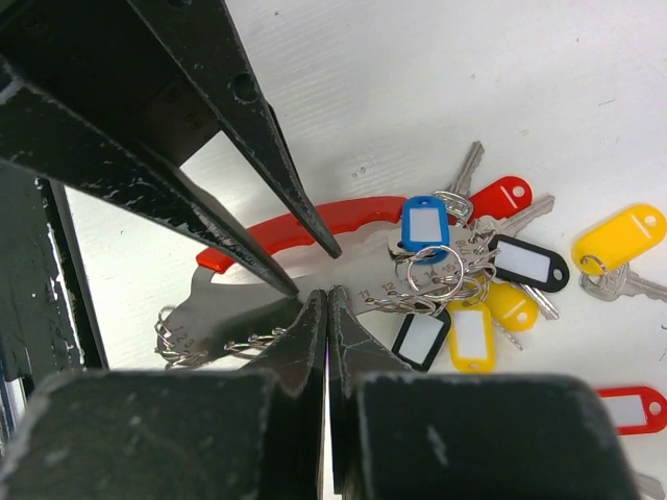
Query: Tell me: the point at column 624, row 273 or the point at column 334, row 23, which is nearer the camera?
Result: The point at column 624, row 273 sits closer.
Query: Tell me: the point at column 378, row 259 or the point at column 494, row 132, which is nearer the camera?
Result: The point at column 378, row 259 sits closer.
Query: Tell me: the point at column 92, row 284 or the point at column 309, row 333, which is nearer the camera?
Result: The point at column 309, row 333 sits closer.
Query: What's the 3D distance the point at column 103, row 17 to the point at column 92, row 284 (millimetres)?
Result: That's roughly 204 millimetres.
